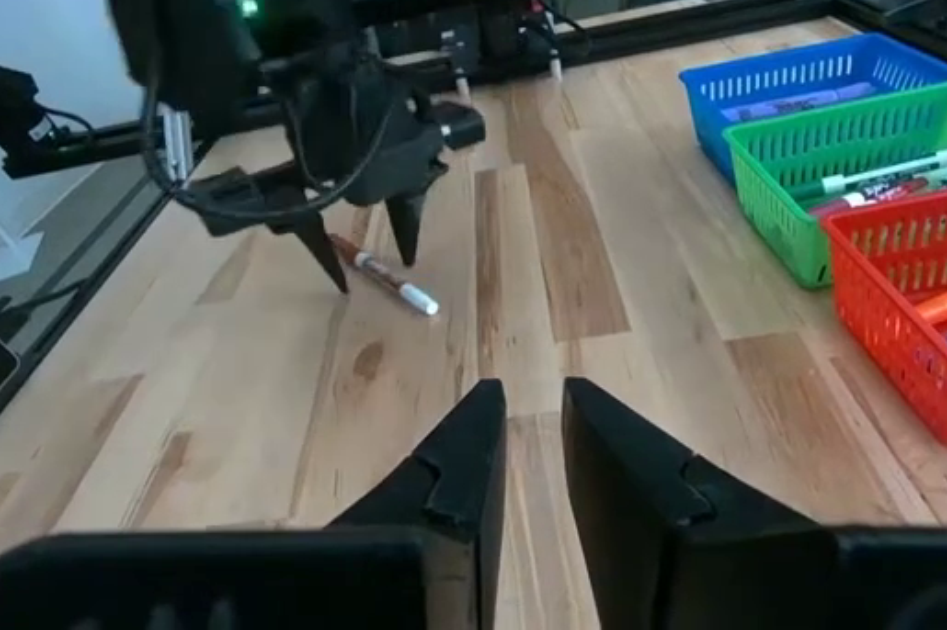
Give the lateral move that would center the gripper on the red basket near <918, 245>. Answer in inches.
right 8.1 inches
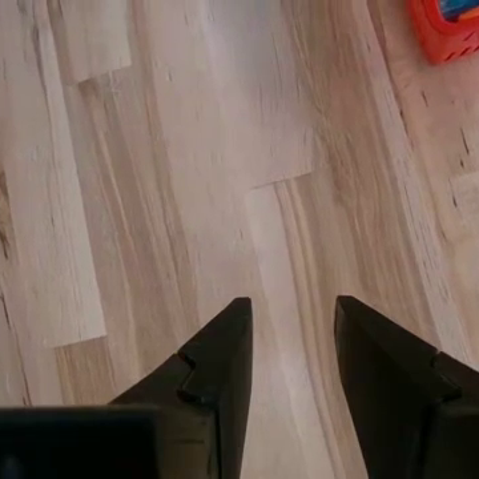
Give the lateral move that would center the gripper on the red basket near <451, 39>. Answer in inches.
right 2.9 inches
